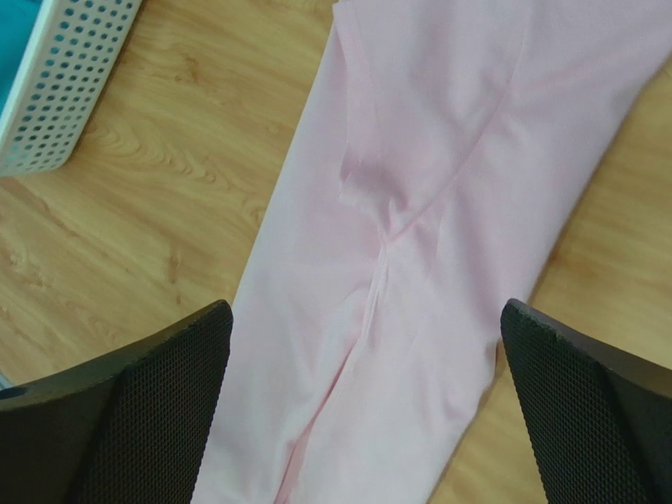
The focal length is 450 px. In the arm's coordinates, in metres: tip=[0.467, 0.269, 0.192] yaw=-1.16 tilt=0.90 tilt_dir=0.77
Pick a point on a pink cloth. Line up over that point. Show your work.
Pink cloth: at (474, 93)
Spot straight below the gripper: (474, 260)
Error right in the image ≈ 0.002 m
Error up in the image ≈ 0.107 m
Image right, in the arm's axes = (cos(yaw), sin(yaw)) = (cos(-1.16), sin(-1.16)) = (0.399, -0.917)
Image up, in the arm's axes = (-sin(yaw), cos(yaw)) = (0.917, 0.399)
Move = error right × image right + error up × image up = 0.002 × (0.399, -0.917) + 0.107 × (0.917, 0.399) = (0.099, 0.041) m
Target = tip + move = (0.467, 0.269) + (0.099, 0.041) = (0.566, 0.310) m
Distance to move = √(0.099² + 0.041²) = 0.107 m
Lined up before the move (within 0.02 m)? 0.107 ≥ 0.02, so no
